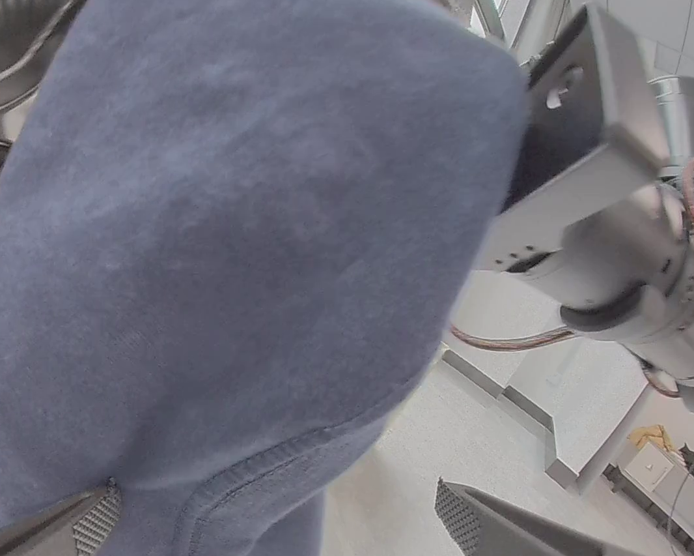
Input: 40 millimetres — is the point at [71, 402] closer than that to the camera? Write 1 for yes and 0 for no.
Output: 0
Input: Please compute the straight-line distance between the point at [478, 386] and the point at [530, 306].
Output: 631 millimetres
Input: How far back from the lens is the point at [517, 241]?
Output: 87 millimetres
Input: Camera-to-point at [198, 429] range?
Output: 71 millimetres
Input: Next, the distance between the point at [398, 553] and the point at [198, 429].
Output: 726 millimetres
Input: In the actual world, the point at [71, 402] is how far from the point at [562, 263]?
Output: 138 millimetres
Input: The point at [562, 263] is how far from the camera?
Output: 91 millimetres
Input: Which sits further from the lens, the point at [478, 386] or the point at [398, 553]?
Output: the point at [478, 386]
